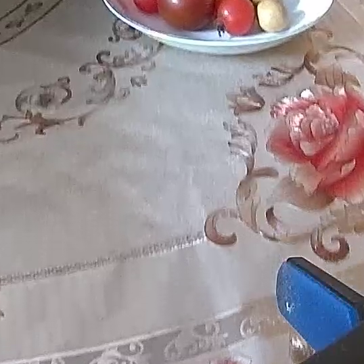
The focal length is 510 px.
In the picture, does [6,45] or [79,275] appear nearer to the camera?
[79,275]

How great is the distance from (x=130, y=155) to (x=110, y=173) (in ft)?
0.06

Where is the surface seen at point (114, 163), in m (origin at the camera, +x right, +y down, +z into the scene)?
(-0.039, -0.010, 0.293)

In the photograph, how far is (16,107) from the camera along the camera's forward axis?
0.32 metres

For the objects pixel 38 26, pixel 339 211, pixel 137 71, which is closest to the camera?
pixel 339 211

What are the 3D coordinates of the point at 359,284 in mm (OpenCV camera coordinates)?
(90, 52, 240)

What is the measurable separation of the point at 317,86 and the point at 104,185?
162 millimetres

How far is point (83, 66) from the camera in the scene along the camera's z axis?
1.151ft

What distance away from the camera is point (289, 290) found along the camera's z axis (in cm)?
14.2

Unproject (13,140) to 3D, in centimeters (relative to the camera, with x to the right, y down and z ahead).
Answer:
(-10.5, -2.5, 30.2)

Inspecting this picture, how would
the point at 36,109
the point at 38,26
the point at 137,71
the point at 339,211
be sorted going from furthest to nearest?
the point at 38,26 > the point at 137,71 > the point at 36,109 > the point at 339,211

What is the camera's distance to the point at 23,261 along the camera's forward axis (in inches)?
9.73

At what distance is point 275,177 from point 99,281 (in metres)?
0.12

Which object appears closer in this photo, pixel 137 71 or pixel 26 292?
pixel 26 292

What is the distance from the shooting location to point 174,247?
25.7cm

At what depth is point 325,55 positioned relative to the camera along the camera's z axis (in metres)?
0.36

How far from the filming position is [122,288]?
24.1 cm

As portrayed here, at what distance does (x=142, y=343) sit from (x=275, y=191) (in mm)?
113

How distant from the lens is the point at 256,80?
0.34 m

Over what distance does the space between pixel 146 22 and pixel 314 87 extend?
0.430 feet

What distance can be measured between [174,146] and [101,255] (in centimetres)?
8.4

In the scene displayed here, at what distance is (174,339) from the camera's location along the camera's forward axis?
0.22 metres

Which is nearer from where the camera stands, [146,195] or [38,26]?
[146,195]
